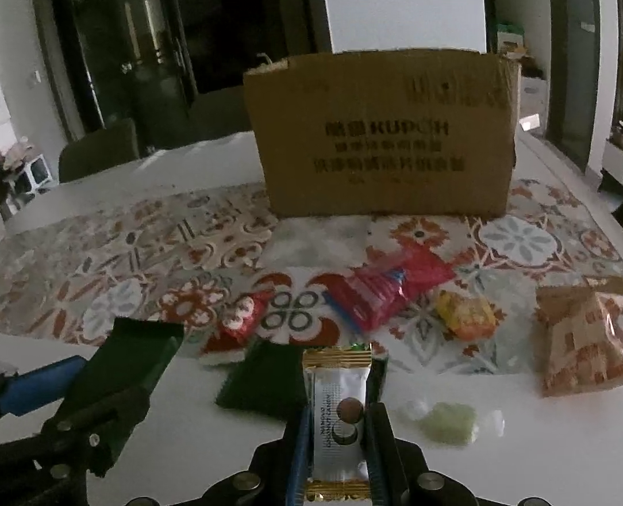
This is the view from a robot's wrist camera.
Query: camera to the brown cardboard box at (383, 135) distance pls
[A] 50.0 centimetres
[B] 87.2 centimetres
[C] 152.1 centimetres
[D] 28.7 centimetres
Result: D
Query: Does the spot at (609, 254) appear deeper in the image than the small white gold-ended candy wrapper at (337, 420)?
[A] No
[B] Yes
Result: B
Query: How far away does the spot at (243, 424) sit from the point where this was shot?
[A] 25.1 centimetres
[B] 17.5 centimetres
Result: B
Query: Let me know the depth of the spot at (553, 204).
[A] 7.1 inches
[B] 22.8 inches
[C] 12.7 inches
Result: C
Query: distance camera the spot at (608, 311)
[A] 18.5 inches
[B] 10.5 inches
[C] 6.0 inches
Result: C
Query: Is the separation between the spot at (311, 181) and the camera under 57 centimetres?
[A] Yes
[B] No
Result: A
